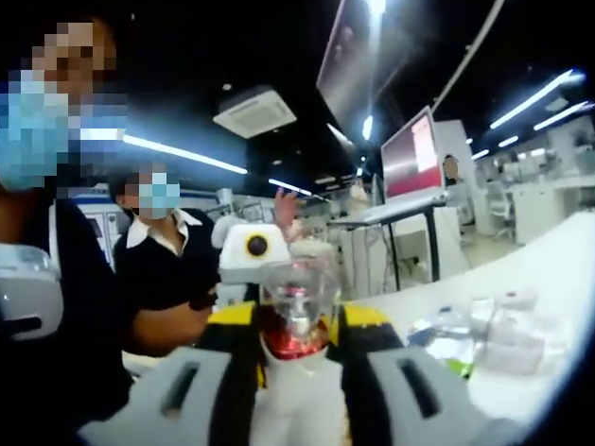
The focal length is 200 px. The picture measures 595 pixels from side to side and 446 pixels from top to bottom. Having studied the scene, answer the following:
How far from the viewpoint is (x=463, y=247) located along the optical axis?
2225 millimetres

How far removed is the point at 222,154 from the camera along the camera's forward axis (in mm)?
3774

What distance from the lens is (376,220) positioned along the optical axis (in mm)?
390

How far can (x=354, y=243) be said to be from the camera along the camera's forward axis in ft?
5.447

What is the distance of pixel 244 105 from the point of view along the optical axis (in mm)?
2152

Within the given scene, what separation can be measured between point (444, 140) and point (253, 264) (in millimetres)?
5013

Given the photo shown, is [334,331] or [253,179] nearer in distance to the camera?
[334,331]

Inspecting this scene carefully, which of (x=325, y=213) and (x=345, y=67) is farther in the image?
(x=325, y=213)

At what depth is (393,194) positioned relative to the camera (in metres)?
0.676

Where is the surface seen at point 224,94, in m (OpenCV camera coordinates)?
(-0.916, -1.612, 1.976)

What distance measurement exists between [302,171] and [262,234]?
18.214 ft

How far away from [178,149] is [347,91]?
10.729ft

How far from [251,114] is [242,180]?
3.307 metres

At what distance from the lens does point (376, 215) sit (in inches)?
15.36

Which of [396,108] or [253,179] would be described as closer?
[396,108]

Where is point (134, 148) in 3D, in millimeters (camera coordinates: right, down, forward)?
(-2766, -1243, 2335)

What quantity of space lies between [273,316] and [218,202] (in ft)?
19.437

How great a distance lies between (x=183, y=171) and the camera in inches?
157.38

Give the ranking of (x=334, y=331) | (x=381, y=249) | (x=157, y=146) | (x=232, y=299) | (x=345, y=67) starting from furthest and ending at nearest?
(x=157, y=146) > (x=381, y=249) > (x=345, y=67) > (x=232, y=299) > (x=334, y=331)

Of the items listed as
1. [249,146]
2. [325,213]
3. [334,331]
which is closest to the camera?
[334,331]

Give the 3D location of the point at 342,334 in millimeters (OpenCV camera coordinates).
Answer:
(22, 54, 83)

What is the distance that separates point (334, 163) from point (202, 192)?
3.824 meters

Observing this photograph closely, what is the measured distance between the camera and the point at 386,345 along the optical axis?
0.212 feet
